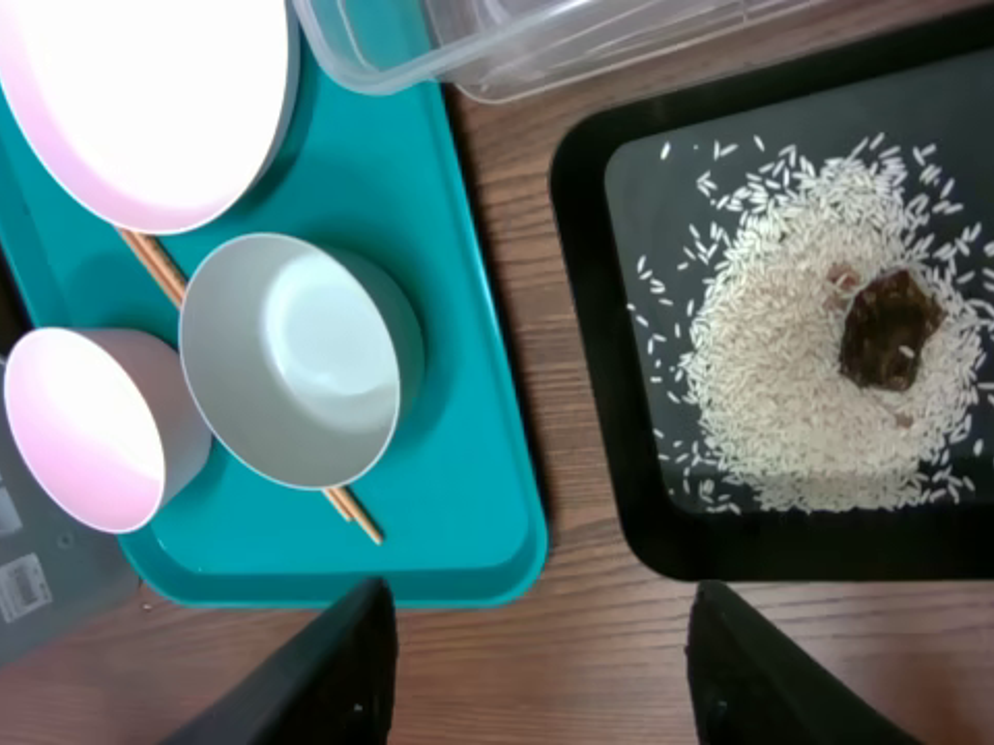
### left/right distance from the fingertips to the teal tray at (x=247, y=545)
[millimeters] A rough figure will do. Tell me briefly.
For the teal tray: 183 millimetres left.

### Tool tip moves 600 millimetres along its heading. Still short of the teal tray afterwards?
No

